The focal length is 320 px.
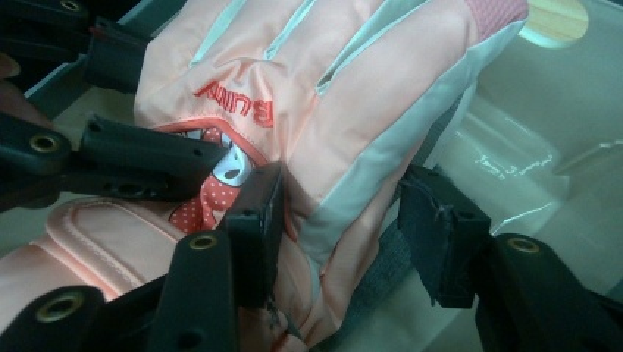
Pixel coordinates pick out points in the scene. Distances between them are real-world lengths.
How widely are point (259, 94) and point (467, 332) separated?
0.140 metres

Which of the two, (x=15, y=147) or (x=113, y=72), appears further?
(x=113, y=72)

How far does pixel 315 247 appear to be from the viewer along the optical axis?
0.092 metres

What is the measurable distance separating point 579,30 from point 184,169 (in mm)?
146

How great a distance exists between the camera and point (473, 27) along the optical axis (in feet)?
0.245

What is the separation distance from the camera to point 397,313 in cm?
15.5

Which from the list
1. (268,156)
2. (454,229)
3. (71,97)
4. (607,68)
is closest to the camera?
(454,229)

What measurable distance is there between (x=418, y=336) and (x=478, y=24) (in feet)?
0.445

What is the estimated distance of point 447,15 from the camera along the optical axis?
84mm

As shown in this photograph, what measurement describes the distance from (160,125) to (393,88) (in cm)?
7.0

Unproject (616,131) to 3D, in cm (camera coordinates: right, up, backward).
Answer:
(12.4, 1.8, -12.9)

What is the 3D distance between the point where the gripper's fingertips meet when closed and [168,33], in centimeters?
8.3

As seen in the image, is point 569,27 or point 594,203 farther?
point 594,203

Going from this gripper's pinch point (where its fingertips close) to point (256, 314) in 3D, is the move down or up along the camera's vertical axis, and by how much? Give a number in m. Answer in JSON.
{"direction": "down", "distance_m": 0.024}

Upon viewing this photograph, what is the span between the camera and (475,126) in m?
0.177

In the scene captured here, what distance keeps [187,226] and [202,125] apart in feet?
0.101

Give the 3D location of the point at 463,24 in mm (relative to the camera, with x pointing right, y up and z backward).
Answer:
(38, 38, -79)

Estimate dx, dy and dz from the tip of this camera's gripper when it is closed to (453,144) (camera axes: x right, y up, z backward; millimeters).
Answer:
(70, 24, -64)

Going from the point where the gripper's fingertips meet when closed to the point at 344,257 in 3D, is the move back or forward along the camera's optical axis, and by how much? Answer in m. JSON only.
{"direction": "back", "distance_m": 0.018}

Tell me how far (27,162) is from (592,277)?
0.214 meters

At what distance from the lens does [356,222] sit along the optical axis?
0.092m

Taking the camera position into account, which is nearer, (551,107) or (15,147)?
(15,147)

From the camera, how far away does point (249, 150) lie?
0.092 meters

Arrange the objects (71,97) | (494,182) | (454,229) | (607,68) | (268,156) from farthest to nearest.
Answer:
1. (494,182)
2. (71,97)
3. (607,68)
4. (268,156)
5. (454,229)

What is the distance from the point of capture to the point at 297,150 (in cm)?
8.7

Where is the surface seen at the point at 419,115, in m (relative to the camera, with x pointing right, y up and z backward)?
(0.026, 0.014, -0.076)

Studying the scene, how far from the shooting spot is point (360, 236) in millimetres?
93
